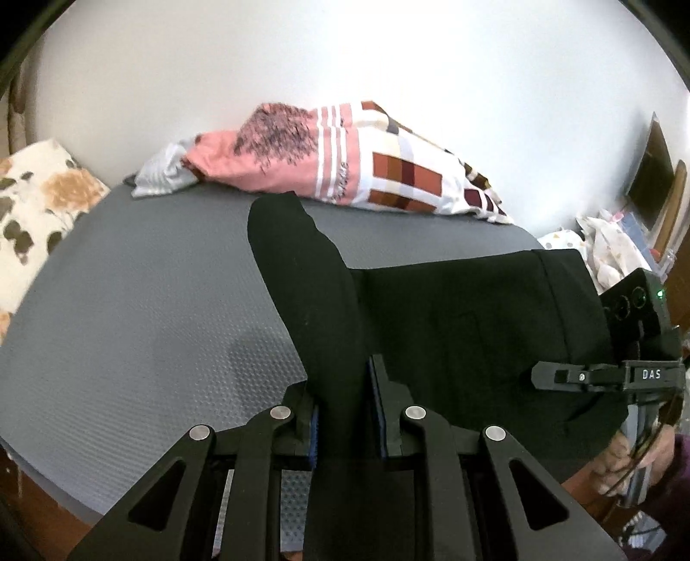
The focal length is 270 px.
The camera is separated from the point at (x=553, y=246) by 78.4 cm.
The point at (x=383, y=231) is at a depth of 44.4 cm.
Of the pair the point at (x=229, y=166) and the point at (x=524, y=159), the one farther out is the point at (x=524, y=159).
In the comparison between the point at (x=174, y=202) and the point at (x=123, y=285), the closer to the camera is the point at (x=123, y=285).
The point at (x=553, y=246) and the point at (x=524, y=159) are 37.2 cm apart.
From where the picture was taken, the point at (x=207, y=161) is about 39.7 cm away.
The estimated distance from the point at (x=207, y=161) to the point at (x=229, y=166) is 5.0 cm.
